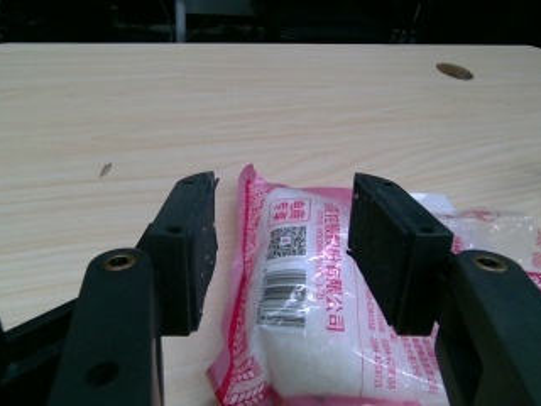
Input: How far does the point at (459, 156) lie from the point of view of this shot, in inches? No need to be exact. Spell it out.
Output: Fourteen inches
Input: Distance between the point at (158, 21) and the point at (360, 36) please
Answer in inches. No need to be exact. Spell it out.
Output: Forty-seven inches
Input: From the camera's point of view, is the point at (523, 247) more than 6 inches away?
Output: Yep
